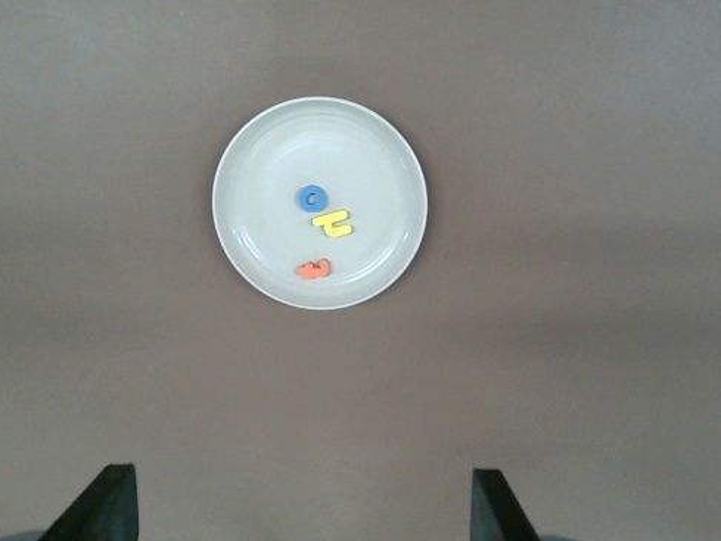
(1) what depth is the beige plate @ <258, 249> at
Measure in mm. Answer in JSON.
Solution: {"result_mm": 560}
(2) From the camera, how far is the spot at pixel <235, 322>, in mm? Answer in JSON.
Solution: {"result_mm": 588}
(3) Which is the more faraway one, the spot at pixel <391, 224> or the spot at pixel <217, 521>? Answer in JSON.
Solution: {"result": "spot at pixel <217, 521>"}
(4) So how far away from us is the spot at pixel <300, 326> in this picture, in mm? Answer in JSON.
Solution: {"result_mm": 587}
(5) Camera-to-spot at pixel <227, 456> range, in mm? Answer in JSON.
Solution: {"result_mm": 631}
